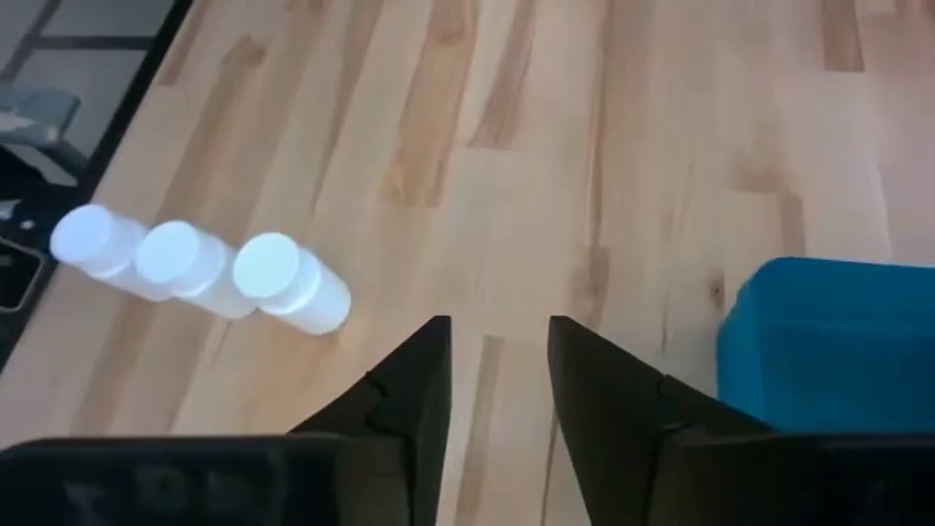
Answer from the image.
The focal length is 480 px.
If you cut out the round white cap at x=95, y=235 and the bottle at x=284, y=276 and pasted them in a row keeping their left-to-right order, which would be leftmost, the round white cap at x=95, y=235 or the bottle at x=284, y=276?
The round white cap
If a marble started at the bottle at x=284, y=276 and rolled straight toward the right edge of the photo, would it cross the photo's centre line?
Yes
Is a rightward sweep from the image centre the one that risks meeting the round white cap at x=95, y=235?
No
